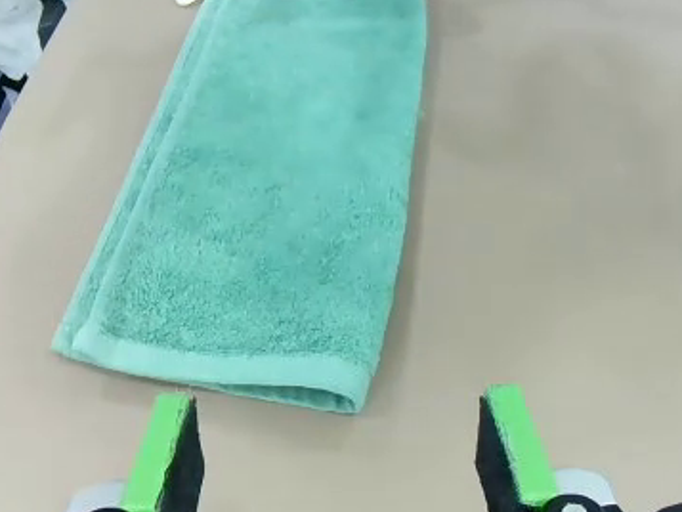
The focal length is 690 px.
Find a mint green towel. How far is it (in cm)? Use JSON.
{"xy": [241, 272], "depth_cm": 39.3}
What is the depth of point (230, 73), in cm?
48.5
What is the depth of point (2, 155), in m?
0.450
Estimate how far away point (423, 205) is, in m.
0.419
